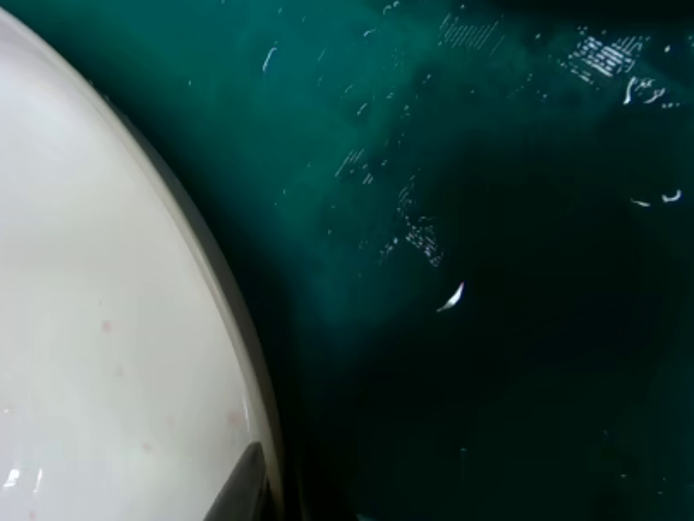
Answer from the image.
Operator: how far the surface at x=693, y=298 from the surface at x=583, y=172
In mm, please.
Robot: ~22 millimetres
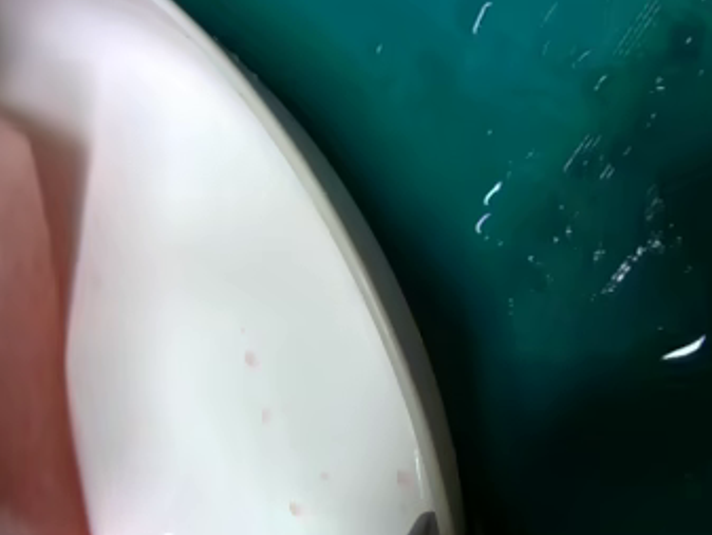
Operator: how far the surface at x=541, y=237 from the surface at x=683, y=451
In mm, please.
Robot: ~33 millimetres
